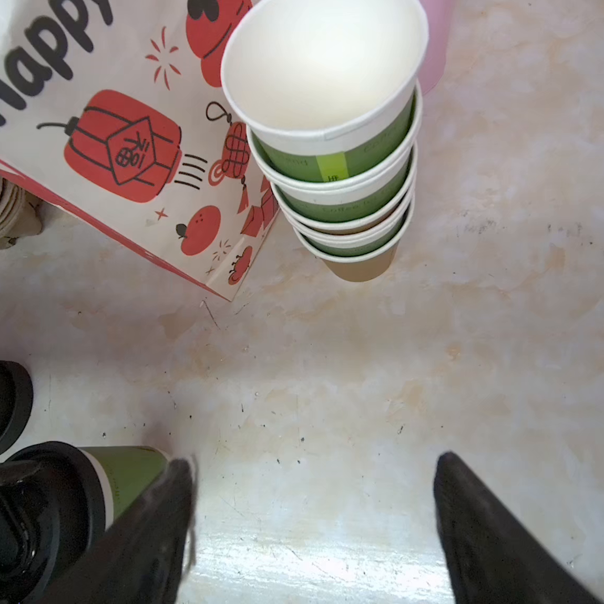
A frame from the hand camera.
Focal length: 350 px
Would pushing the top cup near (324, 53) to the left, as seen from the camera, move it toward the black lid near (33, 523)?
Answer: yes
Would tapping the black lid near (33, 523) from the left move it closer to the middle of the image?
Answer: yes
